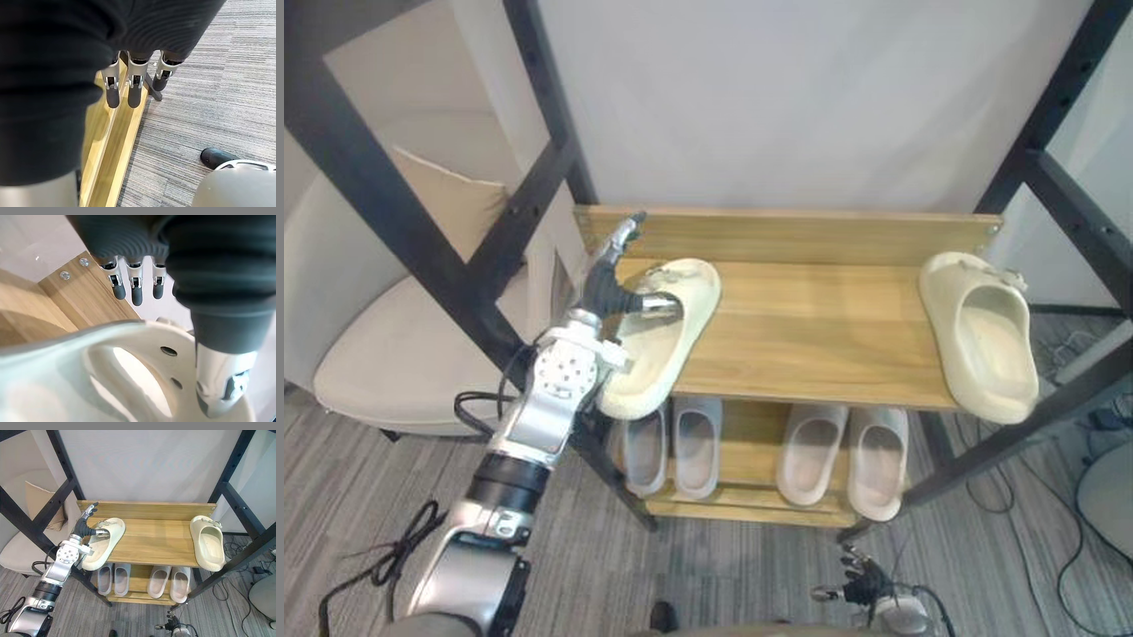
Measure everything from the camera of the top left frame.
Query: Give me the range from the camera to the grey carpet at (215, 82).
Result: 0.551 meters
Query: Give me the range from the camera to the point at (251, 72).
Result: 0.523 meters
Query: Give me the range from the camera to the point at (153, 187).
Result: 0.536 meters
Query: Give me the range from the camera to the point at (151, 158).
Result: 0.559 meters
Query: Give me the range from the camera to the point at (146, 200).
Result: 0.532 meters
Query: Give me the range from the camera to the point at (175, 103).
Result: 0.576 meters
